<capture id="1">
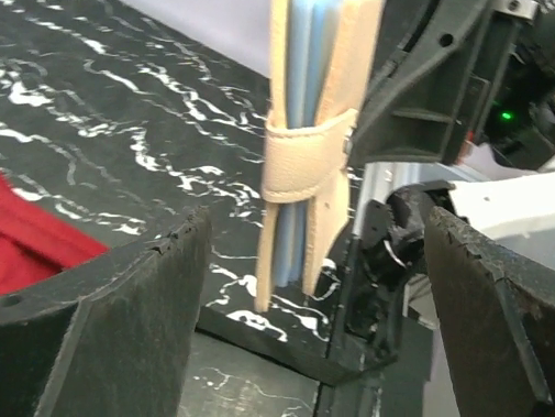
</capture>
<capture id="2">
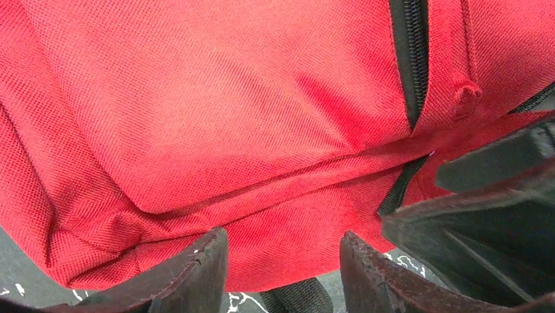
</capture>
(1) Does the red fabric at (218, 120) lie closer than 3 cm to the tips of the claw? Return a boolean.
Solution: False
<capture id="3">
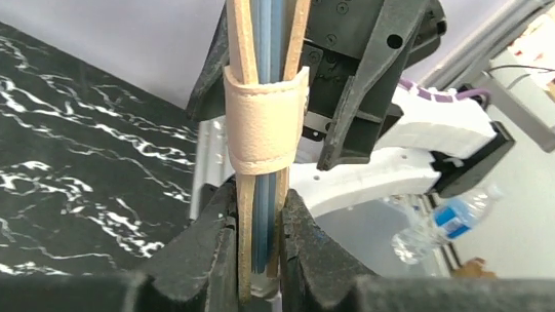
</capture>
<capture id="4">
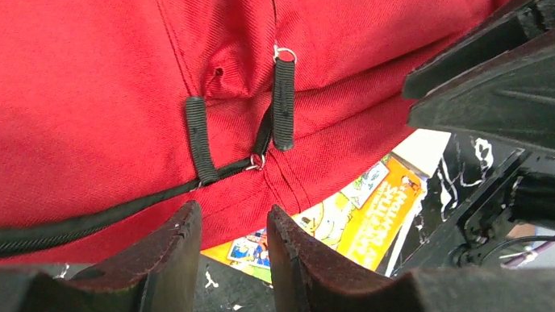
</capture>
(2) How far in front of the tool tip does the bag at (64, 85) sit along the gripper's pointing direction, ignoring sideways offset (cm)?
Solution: 3.6
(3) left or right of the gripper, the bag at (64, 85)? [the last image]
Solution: left
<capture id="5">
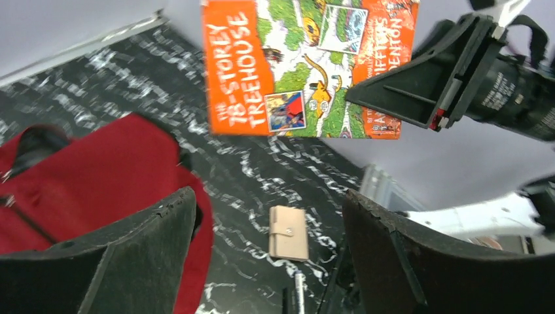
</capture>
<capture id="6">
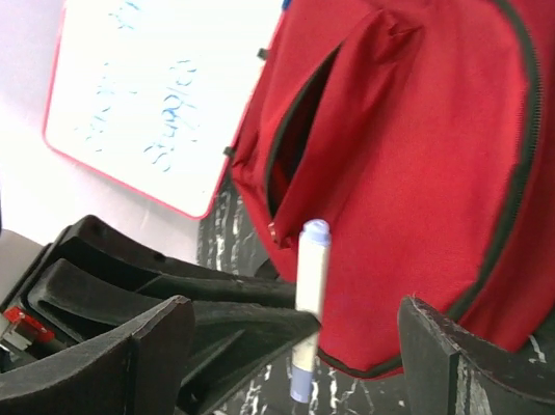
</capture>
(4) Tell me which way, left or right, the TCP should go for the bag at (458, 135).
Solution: right
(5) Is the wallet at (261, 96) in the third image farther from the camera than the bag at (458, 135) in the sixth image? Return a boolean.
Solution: False
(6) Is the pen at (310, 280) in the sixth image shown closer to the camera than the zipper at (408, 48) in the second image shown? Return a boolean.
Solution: False
